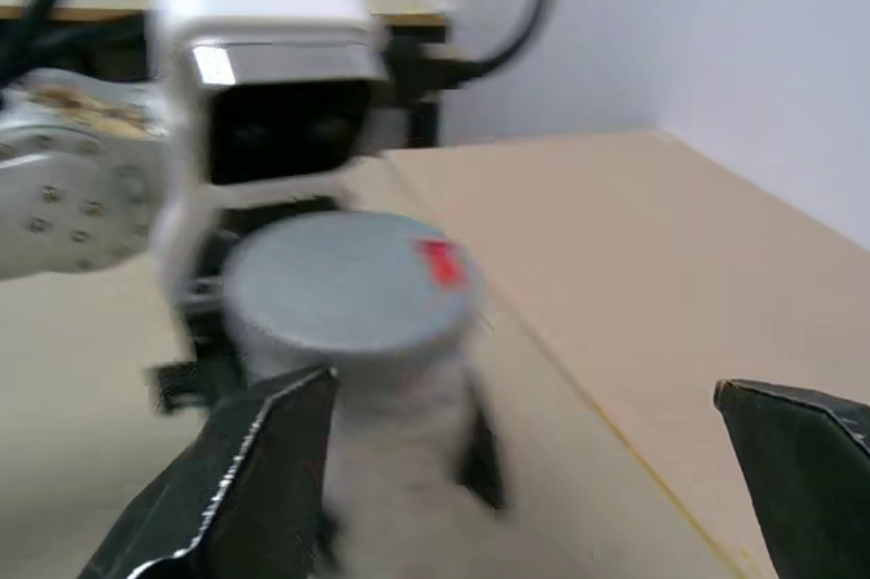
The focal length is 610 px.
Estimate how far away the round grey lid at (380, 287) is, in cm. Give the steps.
True size: about 5.2 cm
Edges: (224, 287), (478, 287)
Apparent size = 478 - 224 = 254 px
Depth = focal length * true size / apparent size = 610 * 5.2 / 254 = 12.5 cm
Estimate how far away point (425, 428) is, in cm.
12.8
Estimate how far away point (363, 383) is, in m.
0.114
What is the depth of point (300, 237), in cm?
13.8
